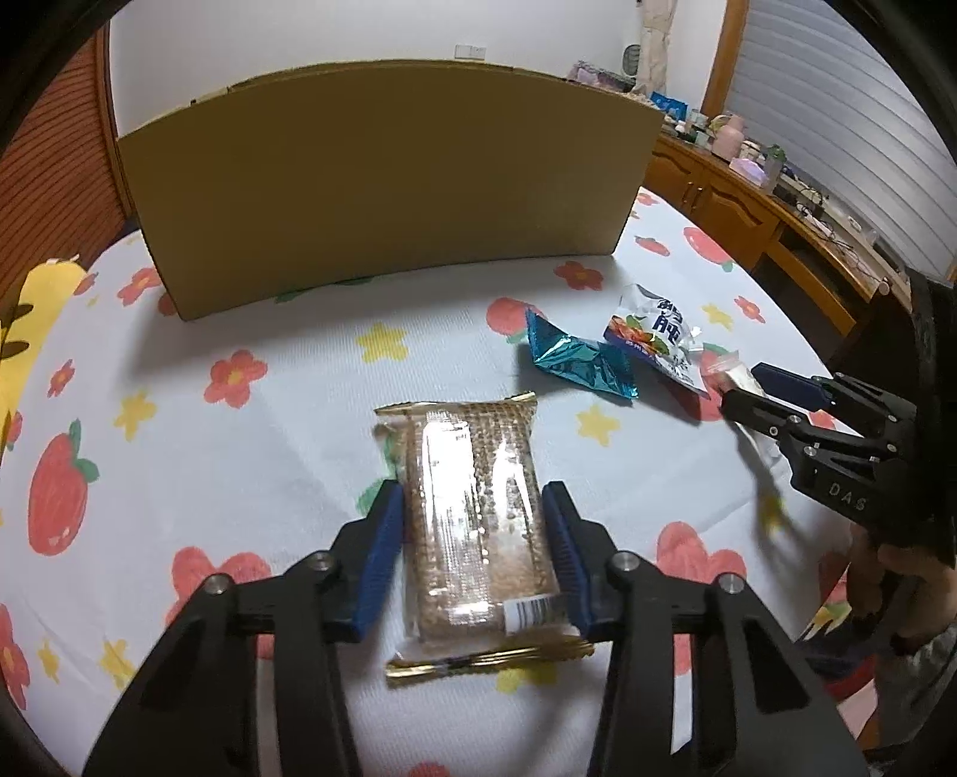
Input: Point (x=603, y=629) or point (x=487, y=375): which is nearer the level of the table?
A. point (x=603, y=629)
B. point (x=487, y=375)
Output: B
